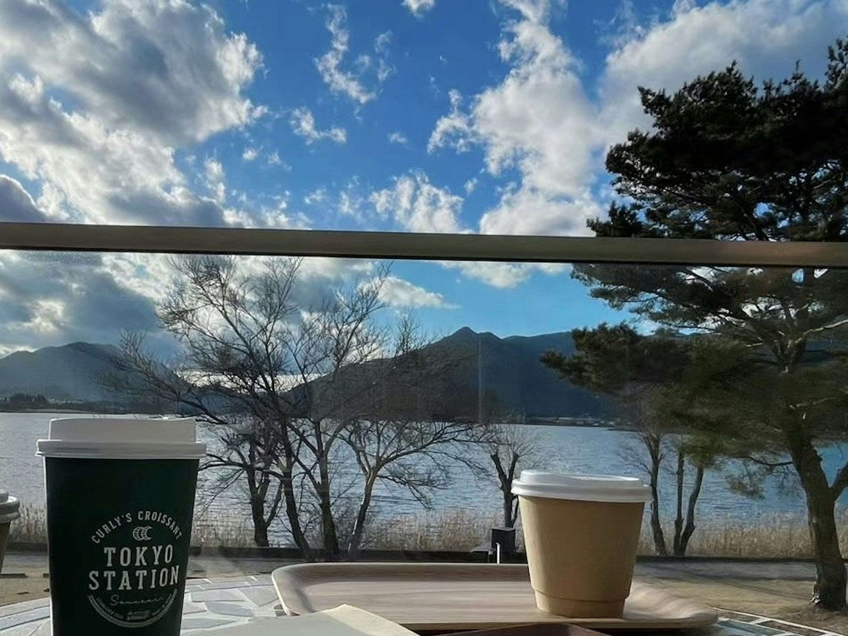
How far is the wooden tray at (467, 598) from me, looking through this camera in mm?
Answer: 676 millimetres
